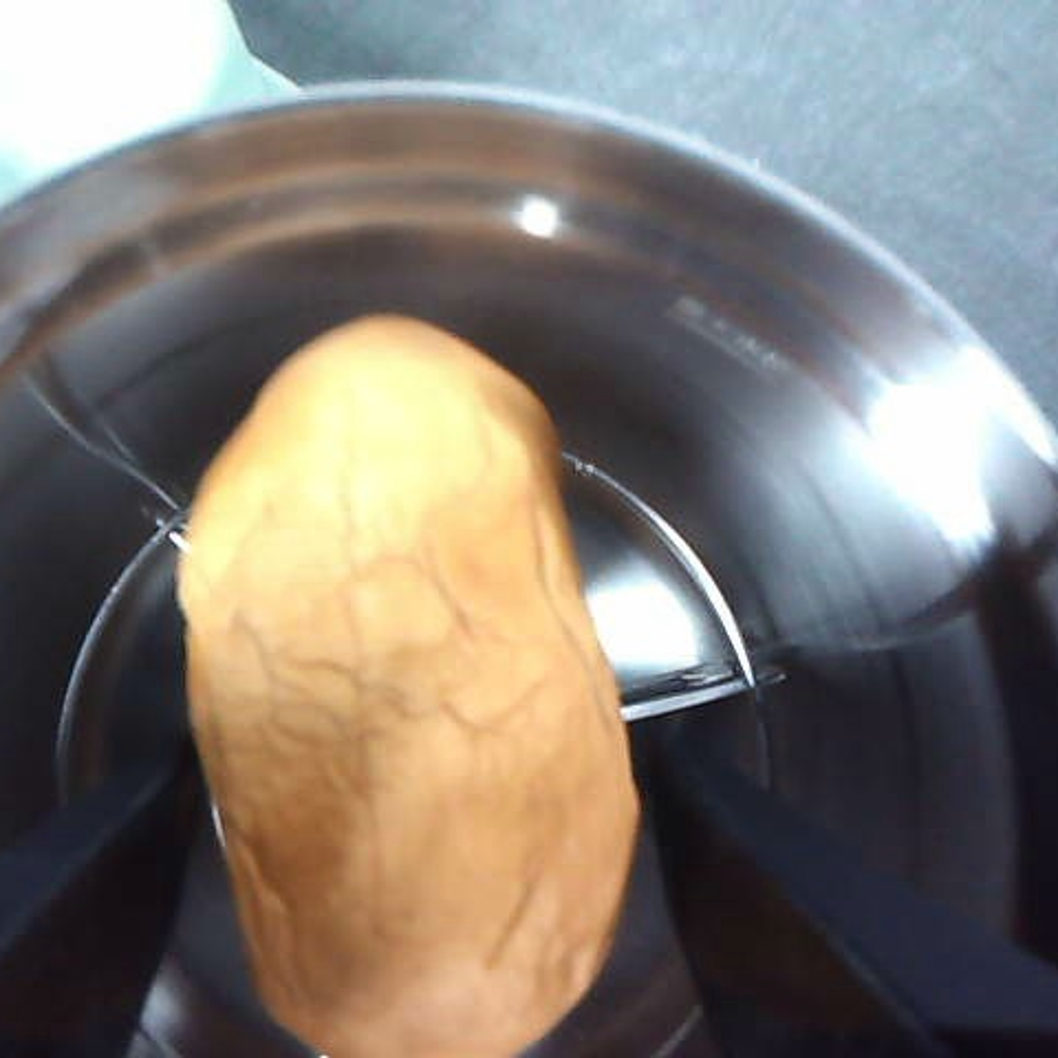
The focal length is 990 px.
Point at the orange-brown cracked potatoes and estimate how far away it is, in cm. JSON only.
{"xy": [393, 640], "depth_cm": 9.8}
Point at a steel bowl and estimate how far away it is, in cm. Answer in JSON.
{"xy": [845, 554], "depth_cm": 12.4}
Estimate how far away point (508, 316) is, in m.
0.121
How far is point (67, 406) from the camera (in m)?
0.121
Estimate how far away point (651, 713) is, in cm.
15.1
